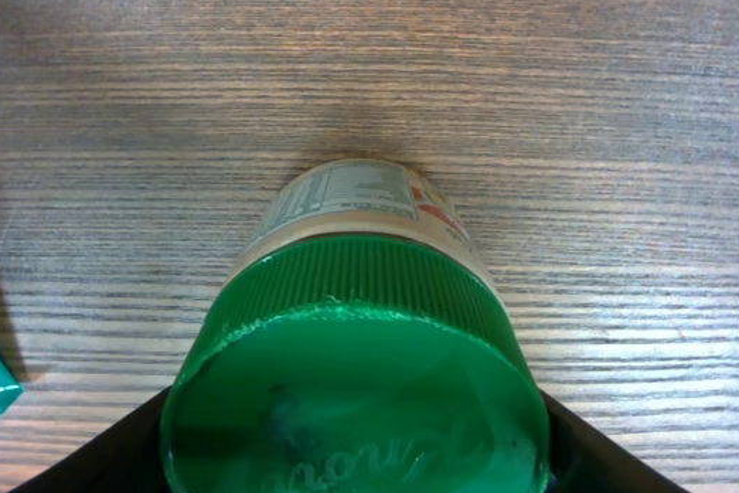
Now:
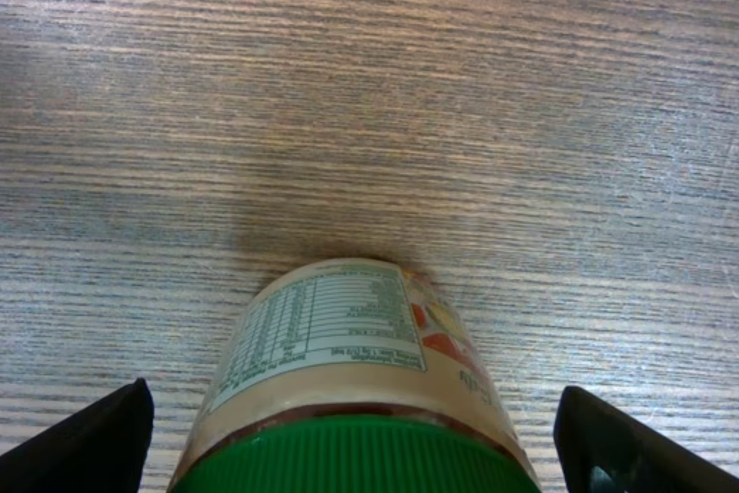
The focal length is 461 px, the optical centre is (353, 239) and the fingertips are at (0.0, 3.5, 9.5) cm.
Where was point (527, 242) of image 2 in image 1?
[522, 129]
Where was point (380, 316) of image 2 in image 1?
[382, 189]
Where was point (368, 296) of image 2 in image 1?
[374, 178]
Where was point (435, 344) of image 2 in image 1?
[427, 209]
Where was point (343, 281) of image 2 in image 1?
[354, 169]
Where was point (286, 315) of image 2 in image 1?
[306, 190]
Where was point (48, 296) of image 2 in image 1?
[108, 202]
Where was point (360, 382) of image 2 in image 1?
[362, 220]
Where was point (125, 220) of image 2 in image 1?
[167, 128]
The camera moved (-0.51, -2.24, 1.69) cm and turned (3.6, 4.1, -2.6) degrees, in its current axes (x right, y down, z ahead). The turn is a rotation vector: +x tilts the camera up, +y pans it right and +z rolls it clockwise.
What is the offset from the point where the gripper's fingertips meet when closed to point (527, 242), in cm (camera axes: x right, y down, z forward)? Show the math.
Same point in image 1: (522, 129)
Lens distortion: small
Corrected for the turn = (522, 129) rotated by (-3.6, -4.1, 2.6) degrees = (488, 168)
Shift in y = 168 - 242 = -74 px
Pixels from centre = 168 - 239 = -71 px
Depth = (focal length * move down - pixels from centre * move ahead) / shift = (461 * (-2.24) - (-71) * 1.69) / (-74) = (-1032.64 - (-119.99)) / (-74) = -912.65 / (-74) = 12.3 cm
Right of the camera = (x - centre x) * depth / focal length = (527 - 353) * 12.3 / 461 = 4.6 cm
Down from the camera = (y - centre y) * depth / focal length = (242 - 239) * 12.3 / 461 = 0.1 cm
Offset = (right, down, depth) - fingertips = (4.6, 0.1, 12.3) - (0.0, 3.5, 9.5) = (4.6, -3.4, 2.8) cm
Between the fingers? no
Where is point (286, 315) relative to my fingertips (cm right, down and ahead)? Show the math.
Same point in image 1: (306, 190)
Lens distortion: small
Corrected for the turn = (306, 190) rotated by (-3.6, -4.1, 2.6) degrees = (274, 216)
Shift in y = 216 - 315 = -99 px
Pixels from centre = 216 - 239 = -23 px
Depth = (focal length * move down - pixels from centre * move ahead) / shift = (461 * (-2.24) - (-23) * 1.69) / (-99) = (-1032.64 - (-38.87)) / (-99) = -993.77 / (-99) = 10.0 cm
Right of the camera = (x - centre x) * depth / focal length = (286 - 353) * 10.0 / 461 = -1.5 cm
Down from the camera = (y - centre y) * depth / focal length = (315 - 239) * 10.0 / 461 = 1.6 cm
Offset = (right, down, depth) - fingertips = (-1.5, 1.6, 10.0) - (0.0, 3.5, 9.5) = (-1.5, -1.9, 0.5) cm
Between the fingers? maybe
